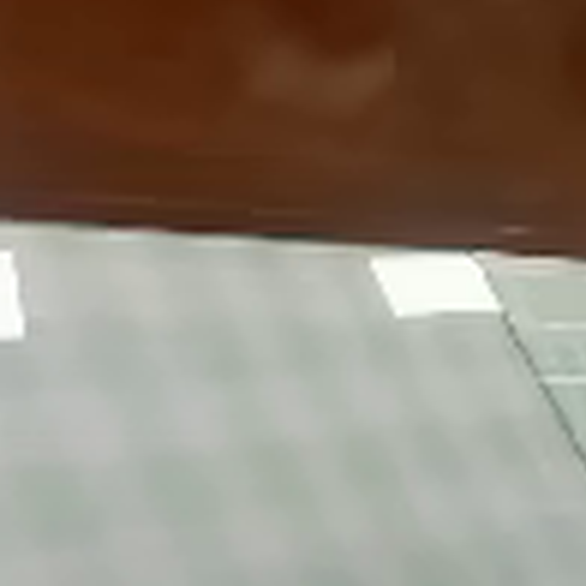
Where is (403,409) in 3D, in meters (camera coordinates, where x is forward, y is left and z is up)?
(0.863, -0.066, -0.070)

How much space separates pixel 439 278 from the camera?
3.244 ft

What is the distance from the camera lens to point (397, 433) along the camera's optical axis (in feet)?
2.768

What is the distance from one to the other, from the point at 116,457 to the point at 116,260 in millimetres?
128

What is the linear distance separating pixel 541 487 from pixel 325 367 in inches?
7.24

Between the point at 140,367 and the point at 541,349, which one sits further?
the point at 541,349

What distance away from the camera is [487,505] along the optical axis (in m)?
0.864

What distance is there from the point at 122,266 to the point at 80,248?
0.026 m

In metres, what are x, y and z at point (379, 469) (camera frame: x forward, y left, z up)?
(0.811, -0.049, -0.100)

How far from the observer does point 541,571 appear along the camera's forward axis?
863mm

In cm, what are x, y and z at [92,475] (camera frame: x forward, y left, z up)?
(65.4, 9.2, -8.4)

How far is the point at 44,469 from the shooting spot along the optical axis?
0.638m

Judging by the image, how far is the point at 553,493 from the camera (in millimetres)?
923

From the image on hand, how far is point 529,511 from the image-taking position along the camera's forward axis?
892 mm

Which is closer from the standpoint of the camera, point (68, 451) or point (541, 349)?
point (68, 451)

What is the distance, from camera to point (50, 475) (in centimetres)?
63.7

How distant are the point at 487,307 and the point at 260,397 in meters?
0.283

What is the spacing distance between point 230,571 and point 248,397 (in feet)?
0.384

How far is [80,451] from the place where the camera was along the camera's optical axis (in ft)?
2.163

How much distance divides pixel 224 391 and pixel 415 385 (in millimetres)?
173
